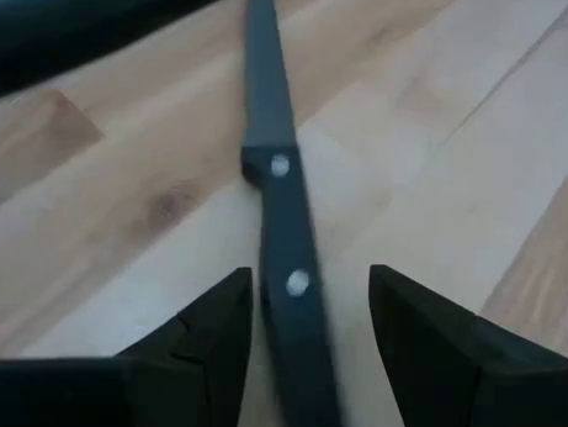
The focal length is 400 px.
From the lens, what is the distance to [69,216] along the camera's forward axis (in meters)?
0.129

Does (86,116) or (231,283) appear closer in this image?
(231,283)

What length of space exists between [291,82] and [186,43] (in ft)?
0.165

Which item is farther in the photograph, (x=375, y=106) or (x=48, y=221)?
(x=375, y=106)

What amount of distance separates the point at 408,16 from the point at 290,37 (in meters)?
0.070

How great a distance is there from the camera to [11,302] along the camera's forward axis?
0.372 ft

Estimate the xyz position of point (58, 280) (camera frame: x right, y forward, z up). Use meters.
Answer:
(-0.068, 0.119, -0.020)

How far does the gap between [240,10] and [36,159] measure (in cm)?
11.9

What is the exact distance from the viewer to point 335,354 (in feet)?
0.393

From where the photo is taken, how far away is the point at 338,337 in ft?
0.402

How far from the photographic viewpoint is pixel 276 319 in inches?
4.13

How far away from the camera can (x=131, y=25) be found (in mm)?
174

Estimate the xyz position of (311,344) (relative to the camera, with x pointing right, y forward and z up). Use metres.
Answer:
(0.007, 0.103, -0.034)

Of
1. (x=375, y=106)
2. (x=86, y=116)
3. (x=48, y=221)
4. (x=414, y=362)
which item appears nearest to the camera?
(x=414, y=362)

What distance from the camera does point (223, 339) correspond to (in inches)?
2.73

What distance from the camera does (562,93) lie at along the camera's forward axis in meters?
0.198

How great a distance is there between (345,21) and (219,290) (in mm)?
168
